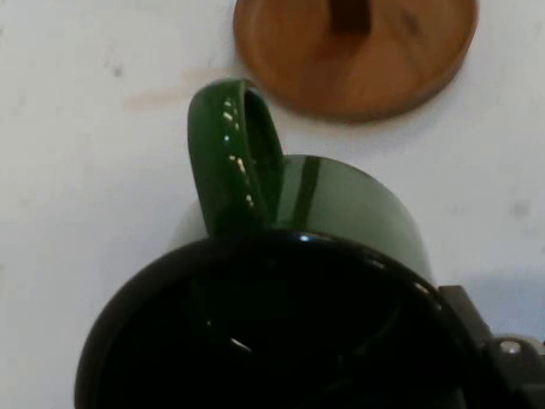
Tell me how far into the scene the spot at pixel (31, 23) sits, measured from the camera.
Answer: 525 millimetres
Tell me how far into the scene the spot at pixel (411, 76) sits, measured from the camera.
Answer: 418 millimetres
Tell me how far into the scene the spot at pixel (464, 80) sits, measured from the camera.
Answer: 424 millimetres
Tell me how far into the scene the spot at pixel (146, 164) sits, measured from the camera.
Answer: 446 millimetres
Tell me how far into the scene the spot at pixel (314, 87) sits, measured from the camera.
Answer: 429 millimetres
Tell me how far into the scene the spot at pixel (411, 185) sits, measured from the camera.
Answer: 400 millimetres
